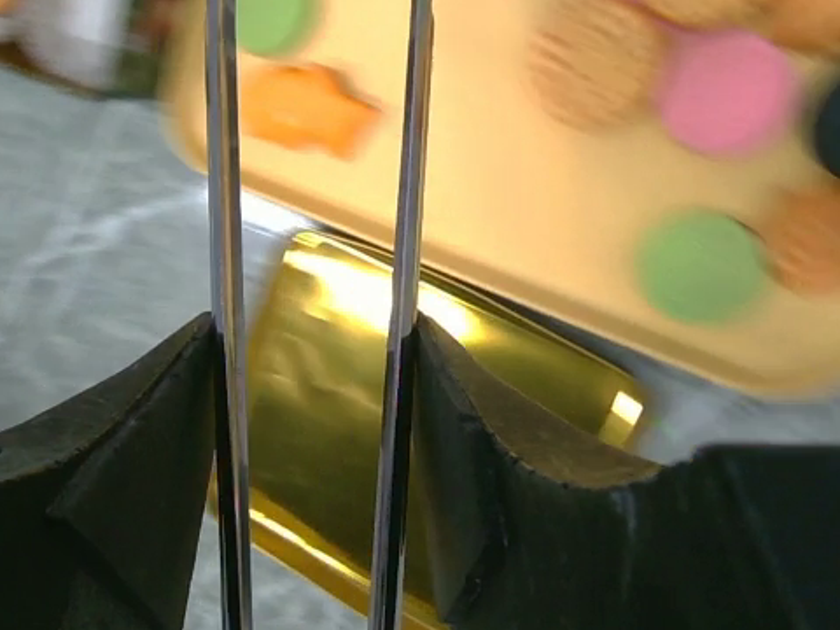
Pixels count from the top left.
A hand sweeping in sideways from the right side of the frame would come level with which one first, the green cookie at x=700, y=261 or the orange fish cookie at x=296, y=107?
the green cookie
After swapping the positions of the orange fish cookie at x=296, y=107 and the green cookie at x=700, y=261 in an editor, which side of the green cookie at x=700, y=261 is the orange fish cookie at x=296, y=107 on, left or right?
right
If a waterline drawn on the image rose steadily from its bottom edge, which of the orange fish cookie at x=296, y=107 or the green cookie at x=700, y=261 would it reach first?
the green cookie
